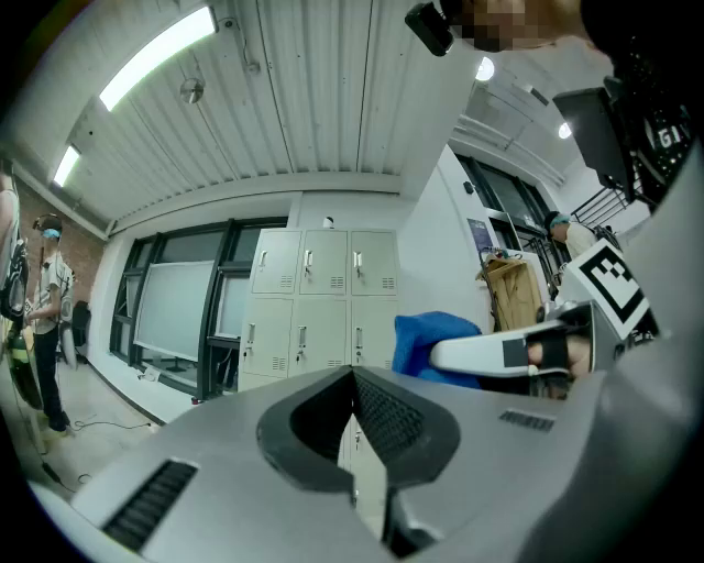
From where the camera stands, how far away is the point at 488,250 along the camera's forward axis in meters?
1.561

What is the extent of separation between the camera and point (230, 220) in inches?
73.56

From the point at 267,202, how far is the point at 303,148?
28.61 inches

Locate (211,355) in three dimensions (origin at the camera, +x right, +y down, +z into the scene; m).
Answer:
(-1.528, 0.809, 1.423)

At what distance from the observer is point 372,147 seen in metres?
1.399

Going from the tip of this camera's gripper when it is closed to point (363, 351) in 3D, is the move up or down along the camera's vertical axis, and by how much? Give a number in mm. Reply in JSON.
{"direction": "down", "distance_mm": 298}

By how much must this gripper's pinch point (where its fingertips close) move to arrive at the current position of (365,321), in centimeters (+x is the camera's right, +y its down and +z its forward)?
(7.1, 15.4, 74.7)

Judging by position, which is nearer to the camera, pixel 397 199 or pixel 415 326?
pixel 415 326

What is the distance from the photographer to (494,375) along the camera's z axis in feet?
0.276

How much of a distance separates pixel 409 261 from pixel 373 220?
55.2 cm

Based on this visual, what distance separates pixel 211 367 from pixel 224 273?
3.590 feet

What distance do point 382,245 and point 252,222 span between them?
1.877m

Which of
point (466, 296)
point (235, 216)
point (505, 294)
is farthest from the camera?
point (235, 216)

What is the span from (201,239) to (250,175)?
1.263 meters

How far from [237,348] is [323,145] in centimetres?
221.4

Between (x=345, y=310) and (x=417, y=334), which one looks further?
(x=345, y=310)

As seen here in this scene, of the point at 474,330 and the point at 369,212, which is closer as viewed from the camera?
the point at 474,330

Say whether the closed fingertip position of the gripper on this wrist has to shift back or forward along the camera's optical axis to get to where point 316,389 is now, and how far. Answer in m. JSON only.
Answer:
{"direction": "back", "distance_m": 0.034}

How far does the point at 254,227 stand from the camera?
201.8 centimetres

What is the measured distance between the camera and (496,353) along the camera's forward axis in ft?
0.287

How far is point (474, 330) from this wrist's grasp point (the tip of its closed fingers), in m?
0.111

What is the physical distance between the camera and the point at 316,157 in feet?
4.936

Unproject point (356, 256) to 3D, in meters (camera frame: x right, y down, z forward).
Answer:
(0.037, -0.153, 0.976)

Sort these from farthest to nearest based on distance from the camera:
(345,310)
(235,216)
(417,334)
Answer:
(235,216), (345,310), (417,334)

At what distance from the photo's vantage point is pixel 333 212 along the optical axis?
1632 mm

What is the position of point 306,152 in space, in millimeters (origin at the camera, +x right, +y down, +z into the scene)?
(-460, -1357, 1436)

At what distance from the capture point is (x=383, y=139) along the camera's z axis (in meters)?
1.296
